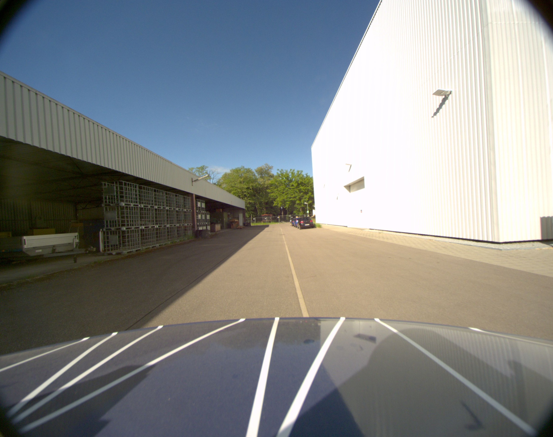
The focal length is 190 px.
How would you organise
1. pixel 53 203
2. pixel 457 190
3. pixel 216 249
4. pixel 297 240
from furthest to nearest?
pixel 53 203
pixel 297 240
pixel 216 249
pixel 457 190

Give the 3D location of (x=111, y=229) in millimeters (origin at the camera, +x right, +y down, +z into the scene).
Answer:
(-8193, 458, 9607)

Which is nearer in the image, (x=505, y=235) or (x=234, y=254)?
(x=505, y=235)

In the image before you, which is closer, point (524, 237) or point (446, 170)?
point (524, 237)

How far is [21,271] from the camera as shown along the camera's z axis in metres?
7.00

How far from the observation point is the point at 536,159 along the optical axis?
6223mm

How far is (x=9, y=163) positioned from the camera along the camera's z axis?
989 cm

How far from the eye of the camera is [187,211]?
15667mm

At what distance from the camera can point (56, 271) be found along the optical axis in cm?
687

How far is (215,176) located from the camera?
5475 cm

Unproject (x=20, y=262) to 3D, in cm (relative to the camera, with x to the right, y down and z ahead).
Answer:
(-928, 152, 702)

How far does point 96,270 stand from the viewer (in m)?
6.92

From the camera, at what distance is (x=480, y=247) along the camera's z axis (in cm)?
676

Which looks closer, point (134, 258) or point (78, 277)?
point (78, 277)

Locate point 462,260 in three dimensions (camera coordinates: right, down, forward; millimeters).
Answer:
(5392, 1142, 5653)

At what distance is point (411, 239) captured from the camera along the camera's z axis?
970cm

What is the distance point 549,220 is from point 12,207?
31757 millimetres

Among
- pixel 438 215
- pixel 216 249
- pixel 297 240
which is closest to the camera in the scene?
pixel 438 215

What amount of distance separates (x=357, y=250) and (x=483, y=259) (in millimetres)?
3744

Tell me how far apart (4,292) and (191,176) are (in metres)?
12.9

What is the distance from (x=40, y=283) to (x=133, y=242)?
4.29 metres

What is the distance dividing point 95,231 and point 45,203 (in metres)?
15.2

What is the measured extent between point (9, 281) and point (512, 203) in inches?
617
